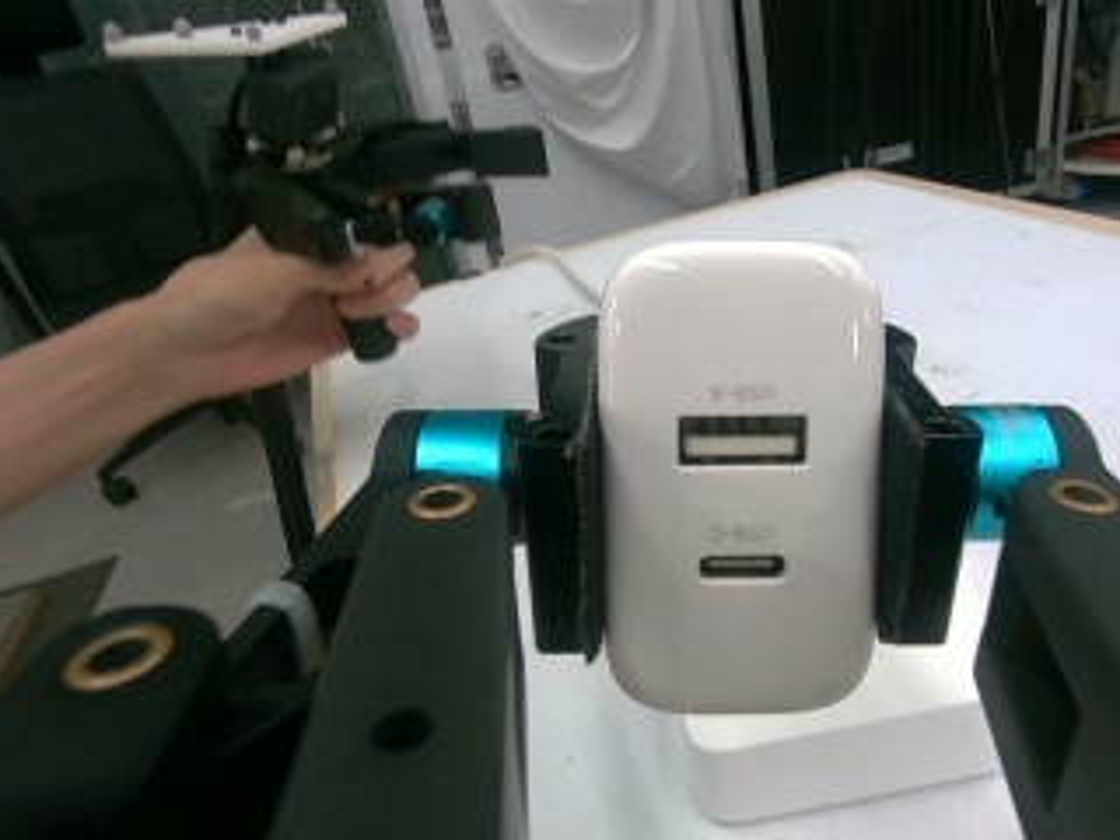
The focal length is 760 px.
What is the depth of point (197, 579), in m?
1.475
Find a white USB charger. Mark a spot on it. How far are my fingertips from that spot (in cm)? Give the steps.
Where the fingertips would meet: pixel (717, 463), depth: about 11.2 cm
White USB charger: pixel (740, 474), depth: about 9.4 cm
Forward = object depth - fingertip depth = 9.4 - 11.2 = -1.8 cm
Right of the fingertips: about 0.1 cm
Down from the fingertips: about 0.0 cm
Straight-line distance = sqrt(forward^2 + right^2 + down^2) = sqrt((-1.8)^2 + 0.1^2 + 0.0^2) = 1.8 cm
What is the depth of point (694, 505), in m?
0.095
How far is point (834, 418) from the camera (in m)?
0.093
